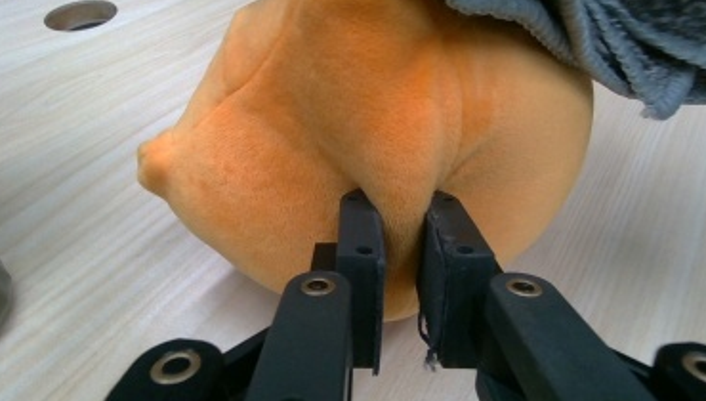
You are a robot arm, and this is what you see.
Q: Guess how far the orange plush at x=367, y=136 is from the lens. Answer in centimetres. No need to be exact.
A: 9 centimetres
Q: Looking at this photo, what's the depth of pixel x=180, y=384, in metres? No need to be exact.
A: 0.05 metres
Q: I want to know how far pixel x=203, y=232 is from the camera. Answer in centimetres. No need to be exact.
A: 12 centimetres
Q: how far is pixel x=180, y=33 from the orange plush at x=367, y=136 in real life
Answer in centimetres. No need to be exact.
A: 26 centimetres
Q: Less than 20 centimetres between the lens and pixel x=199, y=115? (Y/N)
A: Y
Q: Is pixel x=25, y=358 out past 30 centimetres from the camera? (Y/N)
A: N
